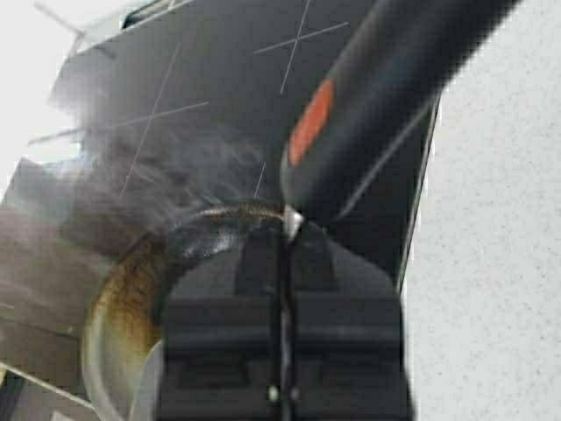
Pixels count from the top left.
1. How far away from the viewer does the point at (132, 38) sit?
The camera sees the point at (132, 38) at a depth of 74 centimetres.
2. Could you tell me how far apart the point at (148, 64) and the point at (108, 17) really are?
The Euclidean distance from the point at (148, 64) to the point at (108, 17) measures 21 centimetres.
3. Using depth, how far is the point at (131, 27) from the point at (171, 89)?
Between the point at (131, 27) and the point at (171, 89), the distance is 20 centimetres.
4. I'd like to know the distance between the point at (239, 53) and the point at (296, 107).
From the point at (239, 53) to the point at (296, 107) it is 13 centimetres.
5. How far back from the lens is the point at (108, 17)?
The point at (108, 17) sits 83 centimetres from the camera.
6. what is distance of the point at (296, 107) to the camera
The point at (296, 107) lies at roughly 47 centimetres from the camera.
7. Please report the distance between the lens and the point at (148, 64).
The range from the camera to the point at (148, 64) is 68 centimetres.
